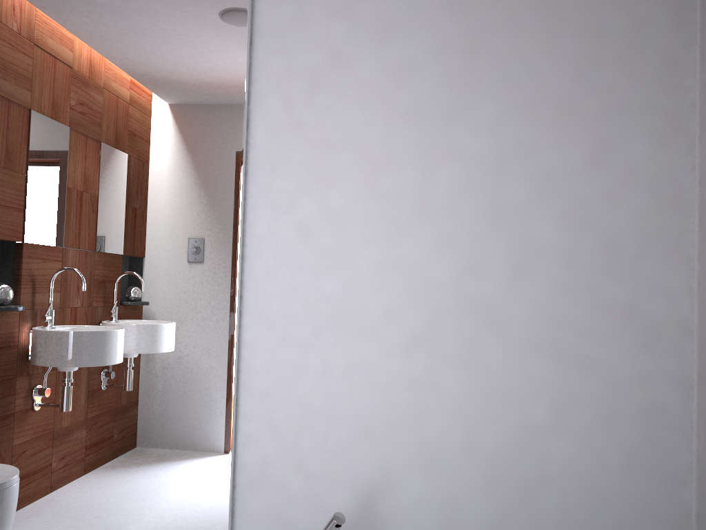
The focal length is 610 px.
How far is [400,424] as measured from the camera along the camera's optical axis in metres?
1.44

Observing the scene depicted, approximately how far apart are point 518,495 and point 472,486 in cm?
10

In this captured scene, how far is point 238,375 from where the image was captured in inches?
58.5

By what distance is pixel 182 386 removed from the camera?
1.48m

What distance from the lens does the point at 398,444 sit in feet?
4.71

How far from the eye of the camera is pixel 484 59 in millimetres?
1451

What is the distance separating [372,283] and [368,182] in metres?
0.24

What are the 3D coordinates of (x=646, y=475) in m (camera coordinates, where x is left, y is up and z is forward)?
(-0.66, -0.47, 1.37)

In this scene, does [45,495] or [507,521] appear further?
[45,495]

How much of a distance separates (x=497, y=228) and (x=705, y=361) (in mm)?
527

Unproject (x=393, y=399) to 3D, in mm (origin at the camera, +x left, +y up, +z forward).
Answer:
(-95, -316, 1441)

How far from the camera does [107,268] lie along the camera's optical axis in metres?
1.52

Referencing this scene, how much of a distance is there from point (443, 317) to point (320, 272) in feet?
1.03

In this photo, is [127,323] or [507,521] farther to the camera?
[127,323]

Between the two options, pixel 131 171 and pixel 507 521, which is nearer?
pixel 507 521

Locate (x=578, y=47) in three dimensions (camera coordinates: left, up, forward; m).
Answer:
(-0.53, 0.51, 1.43)

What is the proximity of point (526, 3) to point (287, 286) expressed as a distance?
878mm

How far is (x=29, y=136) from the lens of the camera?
1.56 metres

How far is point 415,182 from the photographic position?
4.78 feet

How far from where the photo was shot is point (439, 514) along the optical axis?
4.65 feet

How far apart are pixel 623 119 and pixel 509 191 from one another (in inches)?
12.0
